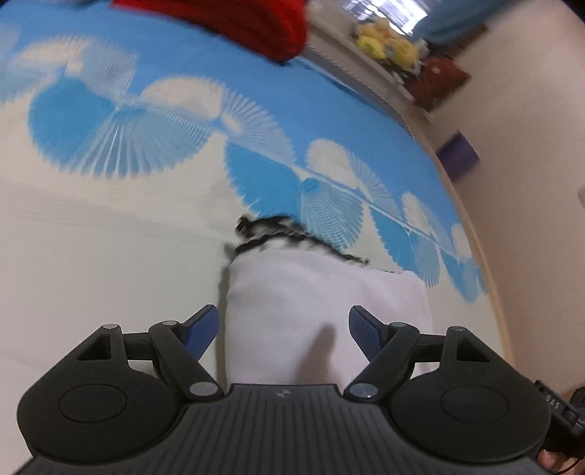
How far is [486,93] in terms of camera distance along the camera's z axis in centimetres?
104.6

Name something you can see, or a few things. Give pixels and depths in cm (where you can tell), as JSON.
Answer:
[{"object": "blue-and-cream bedspread", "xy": [109, 255], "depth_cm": 20.7}, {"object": "folded white-and-striped garment", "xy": [322, 311]}]

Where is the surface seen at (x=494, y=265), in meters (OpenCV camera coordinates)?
(1.009, 0.097, 1.046)

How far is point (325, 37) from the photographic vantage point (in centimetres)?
96.5

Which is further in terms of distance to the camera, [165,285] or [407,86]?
[407,86]

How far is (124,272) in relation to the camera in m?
0.208

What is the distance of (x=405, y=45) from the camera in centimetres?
104.6

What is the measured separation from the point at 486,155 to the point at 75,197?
5.386 ft

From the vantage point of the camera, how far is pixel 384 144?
80.9cm

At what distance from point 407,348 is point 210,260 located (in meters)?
0.221

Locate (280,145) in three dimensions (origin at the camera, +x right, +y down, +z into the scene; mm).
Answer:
(-13, -175, 453)

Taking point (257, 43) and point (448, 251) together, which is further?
point (448, 251)

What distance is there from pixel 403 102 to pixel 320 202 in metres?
1.236

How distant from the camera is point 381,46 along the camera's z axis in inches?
41.32

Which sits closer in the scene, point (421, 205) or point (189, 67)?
point (189, 67)

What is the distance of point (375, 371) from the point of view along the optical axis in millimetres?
68

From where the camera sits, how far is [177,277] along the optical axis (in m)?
0.236

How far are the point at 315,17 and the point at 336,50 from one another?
197 millimetres
